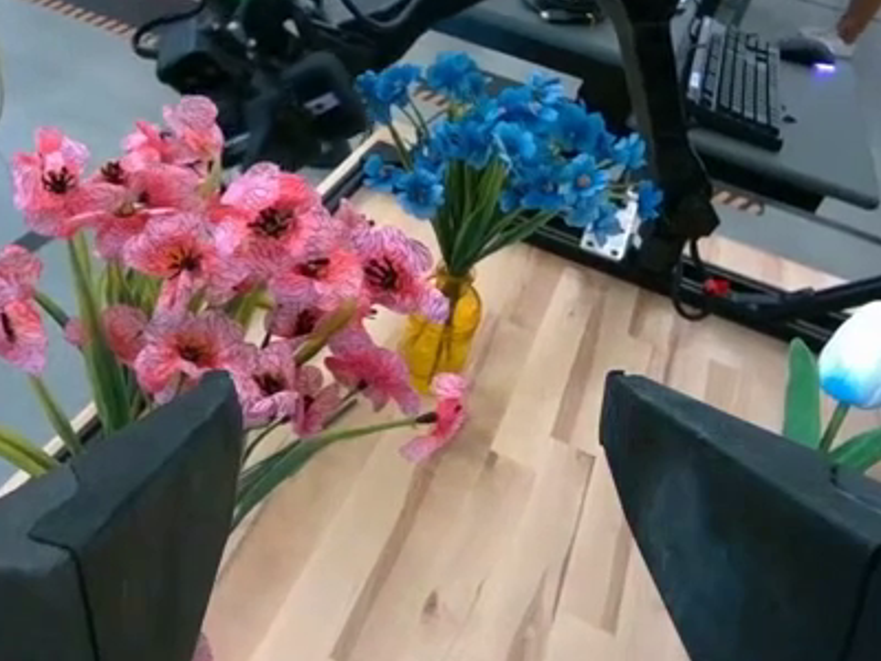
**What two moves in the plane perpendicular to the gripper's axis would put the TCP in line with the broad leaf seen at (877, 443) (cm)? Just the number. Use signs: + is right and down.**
[22.4, 12.5]

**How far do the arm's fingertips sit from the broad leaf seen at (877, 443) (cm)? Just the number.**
31.4

